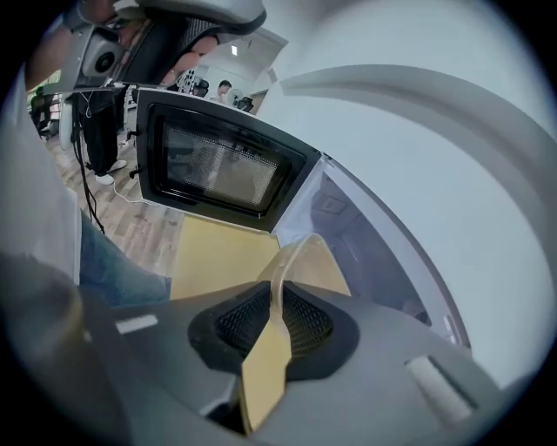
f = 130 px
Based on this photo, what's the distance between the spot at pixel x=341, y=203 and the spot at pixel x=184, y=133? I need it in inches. 16.8 inches
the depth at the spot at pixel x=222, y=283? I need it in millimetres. 234 millimetres from the camera.
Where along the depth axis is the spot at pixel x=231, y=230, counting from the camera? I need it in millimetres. I'd estimate 319 millimetres.
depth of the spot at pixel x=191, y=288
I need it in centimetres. Roughly 20.0 centimetres from the viewpoint.
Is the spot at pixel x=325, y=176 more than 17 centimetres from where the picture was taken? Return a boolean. True
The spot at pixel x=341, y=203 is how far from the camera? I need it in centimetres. Estimated at 38.6 centimetres.
